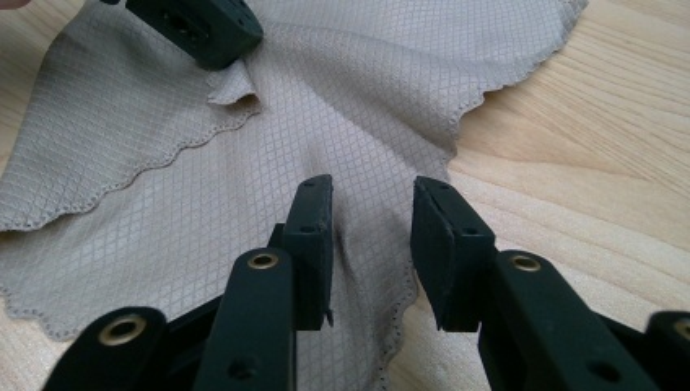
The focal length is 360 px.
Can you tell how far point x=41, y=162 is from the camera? Approx. 12.3 cm
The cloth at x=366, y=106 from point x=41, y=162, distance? Approx. 11.7 cm
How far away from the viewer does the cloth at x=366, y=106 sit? Approx. 13.2 cm
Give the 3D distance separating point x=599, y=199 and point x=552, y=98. Approx. 4.6 cm
